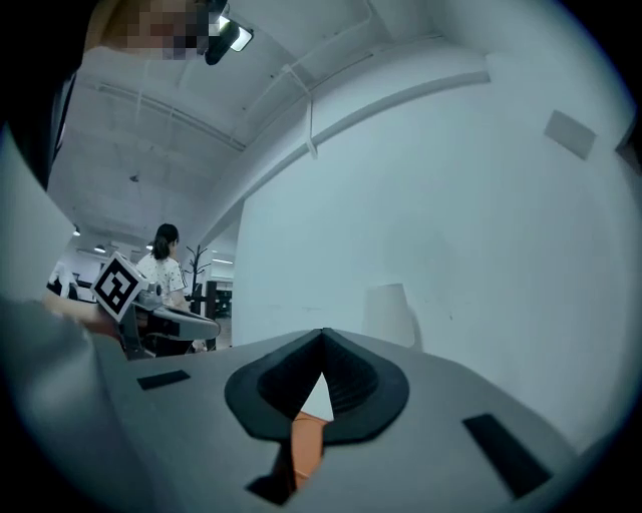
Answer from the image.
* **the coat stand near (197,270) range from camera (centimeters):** 177
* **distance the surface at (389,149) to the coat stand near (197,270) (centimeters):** 250
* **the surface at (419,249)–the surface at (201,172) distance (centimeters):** 423
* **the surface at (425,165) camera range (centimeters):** 50
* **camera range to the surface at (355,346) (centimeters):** 9
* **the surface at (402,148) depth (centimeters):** 57
